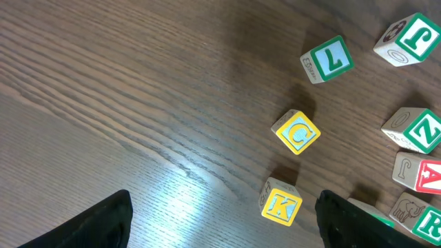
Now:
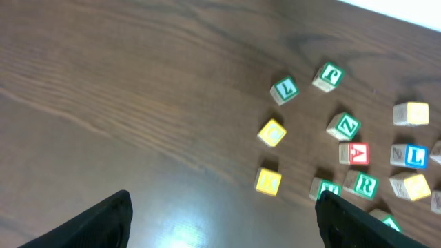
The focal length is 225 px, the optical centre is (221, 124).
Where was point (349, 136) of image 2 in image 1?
[424, 148]
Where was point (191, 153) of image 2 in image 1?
[168, 148]
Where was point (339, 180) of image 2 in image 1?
[386, 205]
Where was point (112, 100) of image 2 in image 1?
[50, 57]
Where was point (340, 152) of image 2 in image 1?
[399, 165]
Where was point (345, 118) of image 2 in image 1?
[426, 118]
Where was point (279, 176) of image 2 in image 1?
[298, 198]
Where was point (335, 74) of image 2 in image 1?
[425, 38]
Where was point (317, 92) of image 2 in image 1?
[378, 66]
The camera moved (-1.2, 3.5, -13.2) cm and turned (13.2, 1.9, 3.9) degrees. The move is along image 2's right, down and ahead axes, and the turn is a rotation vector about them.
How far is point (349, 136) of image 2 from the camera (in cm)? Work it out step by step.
Match in image 1: (424, 148)
Lens distortion: small
With the camera's turn undone = (424, 148) rotated by (-13.2, -1.9, -3.9) degrees = (422, 187)
Disparity in x = 422 - 349 = 73 px
Pixels from centre = 422 - 221 = 201 px
Depth = (focal length * move right - pixels from centre * move ahead) / disparity = (225 * (-1.2) - 201 * (-13.2)) / 73 = (-270 - (-2653.2)) / 73 = 2383.2 / 73 = 32.6 cm
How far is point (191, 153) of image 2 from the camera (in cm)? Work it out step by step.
Match in image 1: (168, 148)
Lens distortion: small
With the camera's turn undone = (168, 148) rotated by (-13.2, -1.9, -3.9) degrees = (161, 207)
Disparity in y = 207 - 153 = 54 px
Pixels from centre = 207 - 124 = 83 px
Depth = (focal length * move down - pixels from centre * move ahead) / disparity = (225 * 3.5 - 83 * (-13.2)) / 54 = (787.5 - (-1095.6)) / 54 = 1883.1 / 54 = 34.9 cm
